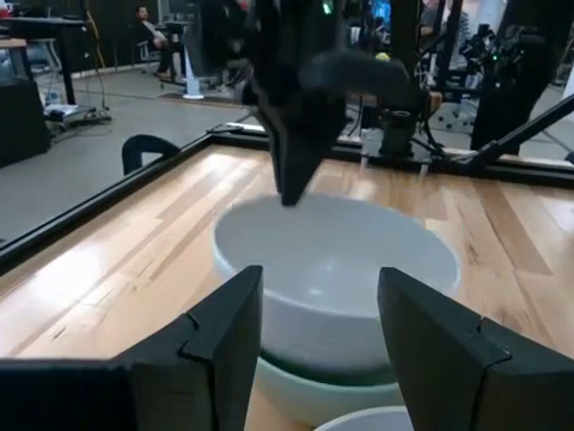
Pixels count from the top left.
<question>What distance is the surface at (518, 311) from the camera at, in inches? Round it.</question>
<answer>From the lens, the surface at (518, 311) is about 14 in away.</answer>
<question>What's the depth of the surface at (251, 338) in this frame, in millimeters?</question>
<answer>Measured from the camera, the surface at (251, 338) is 89 mm away.</answer>
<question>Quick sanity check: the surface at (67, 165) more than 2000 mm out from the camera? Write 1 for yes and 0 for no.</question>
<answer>1</answer>
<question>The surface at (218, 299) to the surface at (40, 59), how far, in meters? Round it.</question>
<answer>The distance of the surface at (218, 299) from the surface at (40, 59) is about 4.84 m.</answer>
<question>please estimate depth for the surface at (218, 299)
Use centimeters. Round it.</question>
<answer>Relative to the camera, the surface at (218, 299) sits at a depth of 8 cm.</answer>
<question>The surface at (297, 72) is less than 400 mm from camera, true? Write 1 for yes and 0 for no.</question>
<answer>1</answer>
